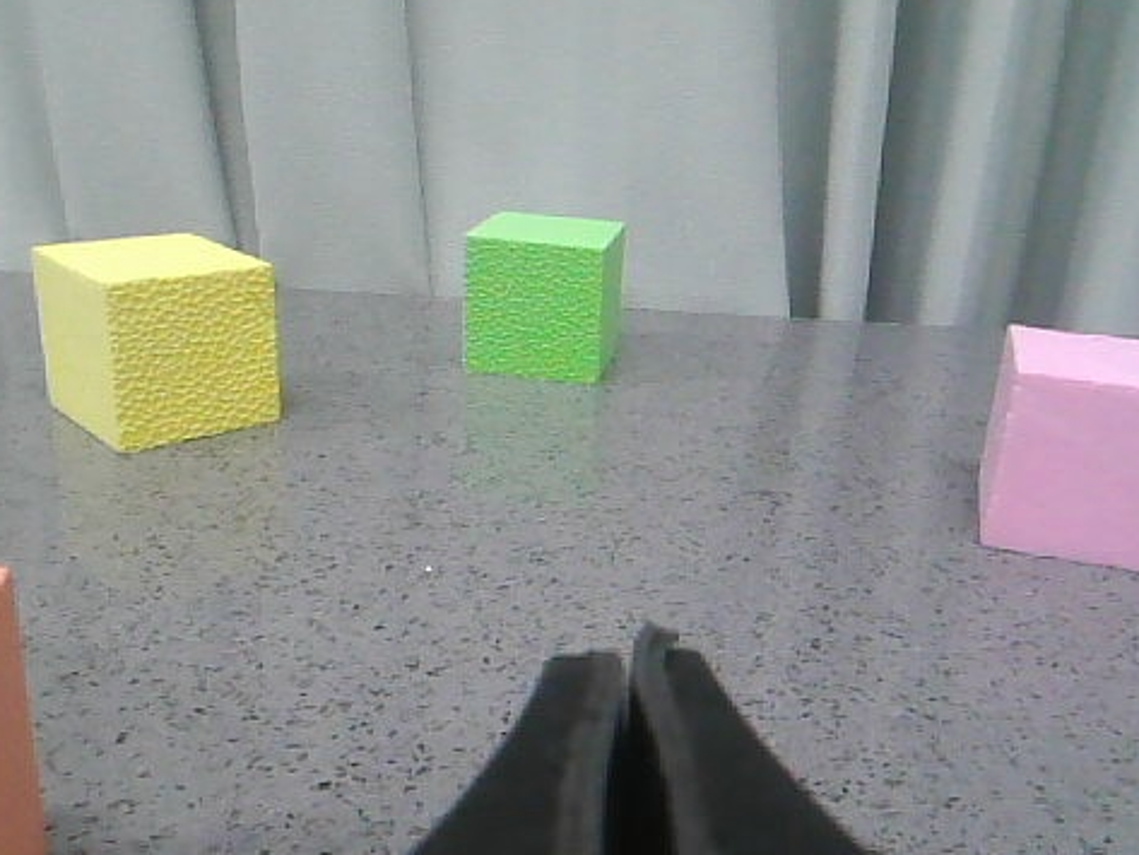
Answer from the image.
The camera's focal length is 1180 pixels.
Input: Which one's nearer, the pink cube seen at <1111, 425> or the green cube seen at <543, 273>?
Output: the pink cube
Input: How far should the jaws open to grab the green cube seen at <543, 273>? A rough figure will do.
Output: ~7 cm
